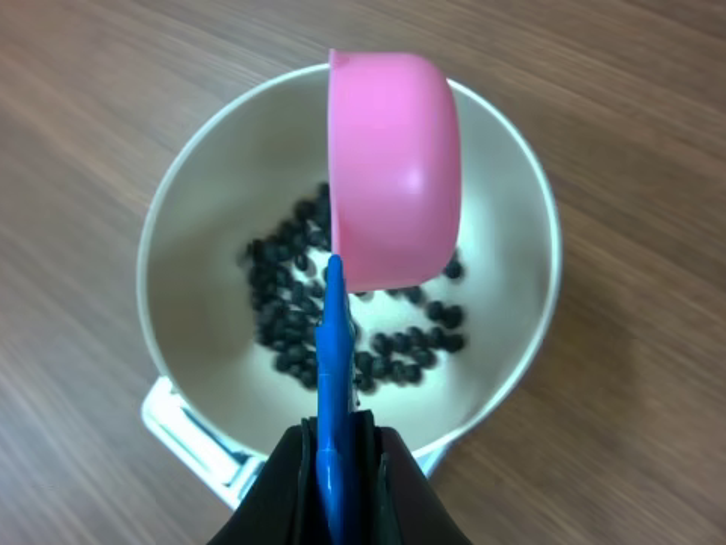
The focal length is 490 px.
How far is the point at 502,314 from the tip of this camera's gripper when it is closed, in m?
0.140

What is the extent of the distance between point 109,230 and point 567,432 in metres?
0.316

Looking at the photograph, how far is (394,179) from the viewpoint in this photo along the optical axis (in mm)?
125

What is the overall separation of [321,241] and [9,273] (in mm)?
254

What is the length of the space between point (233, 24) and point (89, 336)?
25.0 cm

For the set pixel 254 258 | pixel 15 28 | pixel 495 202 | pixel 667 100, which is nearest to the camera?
pixel 495 202

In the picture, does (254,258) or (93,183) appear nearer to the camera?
(254,258)

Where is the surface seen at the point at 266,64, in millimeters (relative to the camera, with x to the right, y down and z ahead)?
(-70, -150, 351)

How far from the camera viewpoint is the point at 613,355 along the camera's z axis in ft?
0.845

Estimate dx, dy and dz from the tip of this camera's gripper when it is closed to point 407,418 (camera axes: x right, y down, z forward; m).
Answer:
(0.023, 0.028, 0.118)

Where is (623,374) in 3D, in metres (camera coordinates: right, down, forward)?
(0.133, 0.052, 0.254)

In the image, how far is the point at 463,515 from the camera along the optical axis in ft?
0.823

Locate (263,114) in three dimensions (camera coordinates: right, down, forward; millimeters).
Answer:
(-46, -73, 224)

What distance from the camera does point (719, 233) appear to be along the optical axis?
0.263 meters

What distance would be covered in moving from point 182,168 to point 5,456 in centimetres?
24.5

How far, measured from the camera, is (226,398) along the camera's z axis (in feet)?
0.671

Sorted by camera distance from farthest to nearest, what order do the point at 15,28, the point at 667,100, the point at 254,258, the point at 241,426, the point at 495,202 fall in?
1. the point at 15,28
2. the point at 667,100
3. the point at 254,258
4. the point at 495,202
5. the point at 241,426

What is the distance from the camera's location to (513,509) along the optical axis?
0.247 metres

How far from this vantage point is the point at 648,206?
0.899 ft

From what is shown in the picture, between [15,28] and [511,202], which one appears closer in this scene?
[511,202]

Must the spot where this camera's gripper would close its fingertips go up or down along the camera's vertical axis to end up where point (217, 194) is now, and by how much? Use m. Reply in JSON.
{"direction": "up", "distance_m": 0.072}

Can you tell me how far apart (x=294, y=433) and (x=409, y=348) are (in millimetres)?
152

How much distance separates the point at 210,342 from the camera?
226 millimetres

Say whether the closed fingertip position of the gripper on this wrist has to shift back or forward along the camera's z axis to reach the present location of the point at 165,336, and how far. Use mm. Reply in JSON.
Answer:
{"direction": "forward", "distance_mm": 107}

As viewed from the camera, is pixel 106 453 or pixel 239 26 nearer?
pixel 106 453

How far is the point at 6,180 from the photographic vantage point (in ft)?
1.216

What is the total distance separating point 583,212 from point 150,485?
297mm
